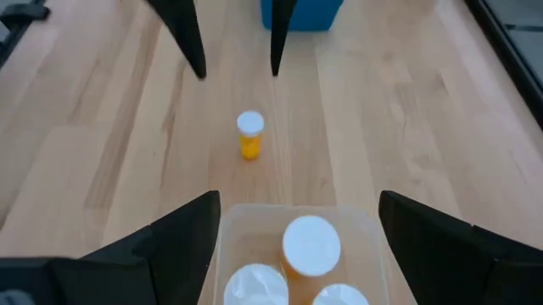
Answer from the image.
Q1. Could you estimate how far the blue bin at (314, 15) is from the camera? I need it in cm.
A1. I'd say 40.5 centimetres.

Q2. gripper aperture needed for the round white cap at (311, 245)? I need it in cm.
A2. Around 4.4 centimetres, I'd say.

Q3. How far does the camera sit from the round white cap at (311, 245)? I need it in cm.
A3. It's 20.5 centimetres away.

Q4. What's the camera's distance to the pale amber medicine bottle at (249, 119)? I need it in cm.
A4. I'd say 26.6 centimetres.

